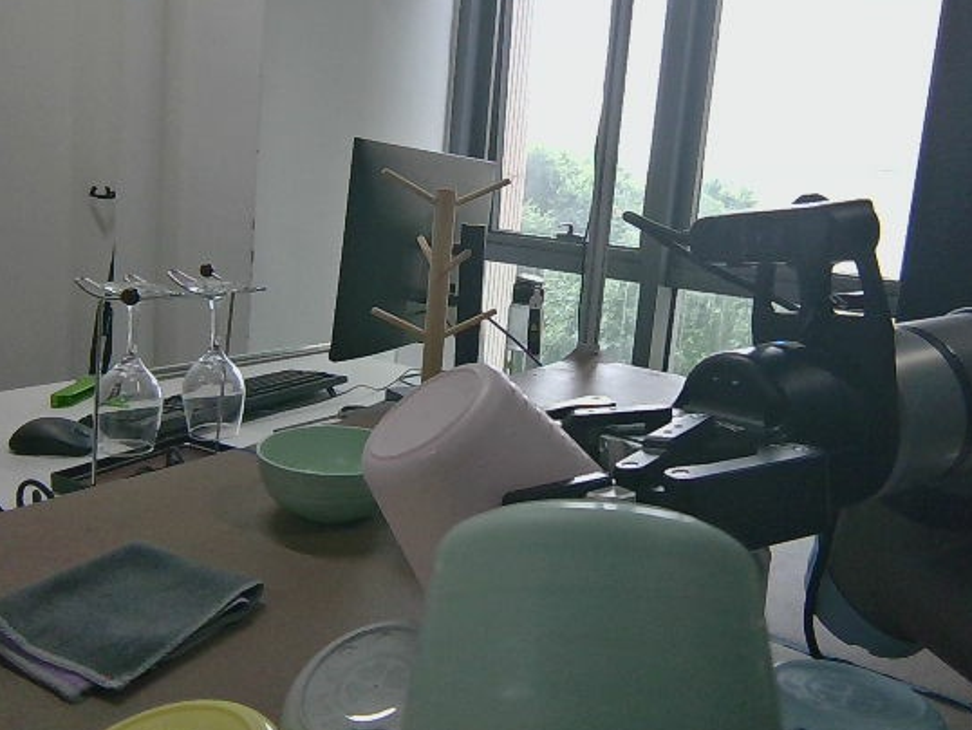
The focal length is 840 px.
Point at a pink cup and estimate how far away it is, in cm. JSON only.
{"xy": [465, 454], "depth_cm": 27.1}
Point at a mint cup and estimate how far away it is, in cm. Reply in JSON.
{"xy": [589, 617], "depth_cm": 11.3}
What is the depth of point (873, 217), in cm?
34.9
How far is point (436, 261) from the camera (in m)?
0.88
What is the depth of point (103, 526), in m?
0.69
